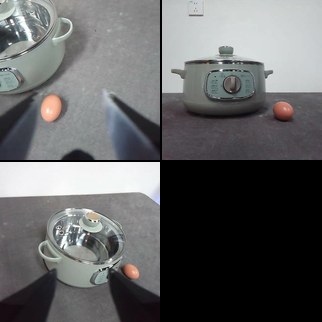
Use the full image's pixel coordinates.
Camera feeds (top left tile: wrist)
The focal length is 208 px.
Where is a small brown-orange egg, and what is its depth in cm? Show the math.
Location: (51, 107)
Opposite edges: (51, 94), (51, 121)
Size in the image = 121 - 94 = 27 px
Real size ~ 5.5 cm
Depth = focal length * real size / size in the image = 208 * 5.5 / 27 = 42.4 cm
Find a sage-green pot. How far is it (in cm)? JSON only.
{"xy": [36, 64], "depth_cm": 43.2}
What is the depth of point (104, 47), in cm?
56.5
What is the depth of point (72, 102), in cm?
47.0
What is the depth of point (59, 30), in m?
0.463
